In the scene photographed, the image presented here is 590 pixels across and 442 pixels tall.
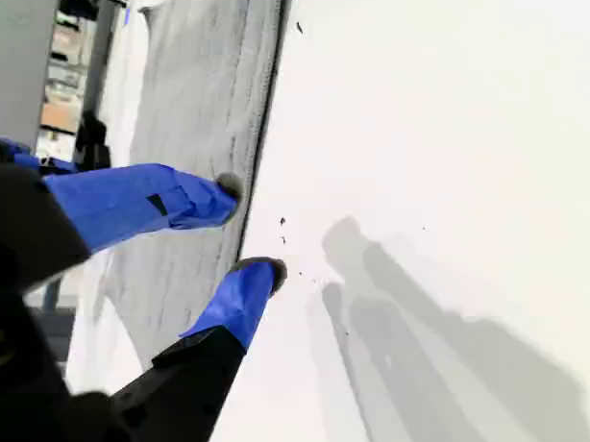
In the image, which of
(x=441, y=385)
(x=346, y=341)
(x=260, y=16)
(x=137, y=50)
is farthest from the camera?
(x=137, y=50)

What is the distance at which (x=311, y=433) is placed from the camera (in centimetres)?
15.4

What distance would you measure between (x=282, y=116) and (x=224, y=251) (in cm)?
7.7

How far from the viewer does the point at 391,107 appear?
0.140 meters

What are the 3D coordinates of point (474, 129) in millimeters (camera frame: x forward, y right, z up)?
(113, 47, 24)

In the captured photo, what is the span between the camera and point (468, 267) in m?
0.110

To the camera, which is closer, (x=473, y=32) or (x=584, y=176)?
(x=584, y=176)

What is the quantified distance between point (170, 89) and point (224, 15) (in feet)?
0.341

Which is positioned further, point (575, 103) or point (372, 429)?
point (372, 429)

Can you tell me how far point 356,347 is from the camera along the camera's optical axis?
0.459ft

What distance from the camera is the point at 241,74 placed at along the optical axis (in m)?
0.239

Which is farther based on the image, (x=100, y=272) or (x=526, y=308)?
(x=100, y=272)

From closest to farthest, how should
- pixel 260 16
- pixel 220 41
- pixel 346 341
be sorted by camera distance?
pixel 346 341 < pixel 260 16 < pixel 220 41

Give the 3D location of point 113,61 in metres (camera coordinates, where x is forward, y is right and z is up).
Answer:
(0.642, -0.264, 0.232)

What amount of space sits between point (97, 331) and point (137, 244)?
0.172 m

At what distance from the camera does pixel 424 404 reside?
0.382 ft

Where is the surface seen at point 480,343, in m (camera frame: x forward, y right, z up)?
(0.105, 0.045, -0.030)

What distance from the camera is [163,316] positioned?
0.299 m

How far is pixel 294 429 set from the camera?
6.41 inches

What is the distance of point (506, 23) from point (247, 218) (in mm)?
141

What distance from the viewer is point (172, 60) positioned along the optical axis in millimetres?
363

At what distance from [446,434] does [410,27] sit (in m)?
0.118

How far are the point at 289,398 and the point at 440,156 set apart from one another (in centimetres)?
10.7
